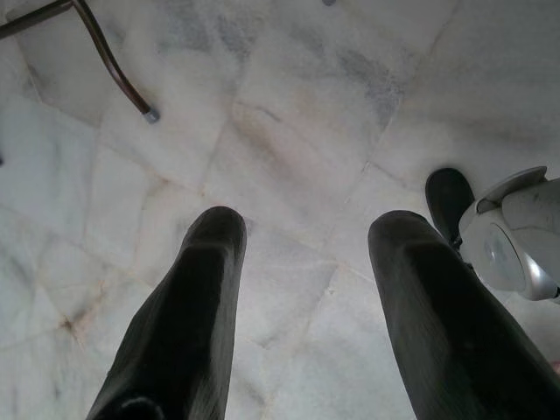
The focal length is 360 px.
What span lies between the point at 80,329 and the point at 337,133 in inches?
30.38

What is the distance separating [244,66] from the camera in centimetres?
66.4

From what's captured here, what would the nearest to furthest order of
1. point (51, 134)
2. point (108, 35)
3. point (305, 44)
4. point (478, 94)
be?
point (478, 94)
point (305, 44)
point (108, 35)
point (51, 134)

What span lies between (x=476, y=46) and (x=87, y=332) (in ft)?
3.29

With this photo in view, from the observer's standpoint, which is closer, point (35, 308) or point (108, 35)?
point (108, 35)

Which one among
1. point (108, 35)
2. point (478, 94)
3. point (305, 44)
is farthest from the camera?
point (108, 35)

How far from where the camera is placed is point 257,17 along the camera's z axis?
64.6 cm

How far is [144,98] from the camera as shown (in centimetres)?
73.7

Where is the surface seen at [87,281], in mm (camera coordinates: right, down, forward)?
(-463, 168, 860)

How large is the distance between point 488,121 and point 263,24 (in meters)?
0.41

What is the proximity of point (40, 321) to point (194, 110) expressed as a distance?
686 millimetres

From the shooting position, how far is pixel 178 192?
2.430 feet

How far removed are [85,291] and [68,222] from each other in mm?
169

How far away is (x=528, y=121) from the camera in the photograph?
55.4 cm

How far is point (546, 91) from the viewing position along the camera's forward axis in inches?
21.34

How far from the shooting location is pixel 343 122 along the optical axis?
0.63 meters

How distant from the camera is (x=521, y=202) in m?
0.26

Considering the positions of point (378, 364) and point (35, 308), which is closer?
point (378, 364)

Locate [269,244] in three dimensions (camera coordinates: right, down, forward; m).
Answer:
(-0.026, 0.065, 0.698)

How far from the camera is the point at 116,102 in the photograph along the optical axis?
30.09 inches

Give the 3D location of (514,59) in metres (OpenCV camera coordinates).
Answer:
(0.352, -0.230, 0.547)

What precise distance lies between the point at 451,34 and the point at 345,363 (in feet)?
1.97

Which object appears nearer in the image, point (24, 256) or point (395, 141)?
point (395, 141)
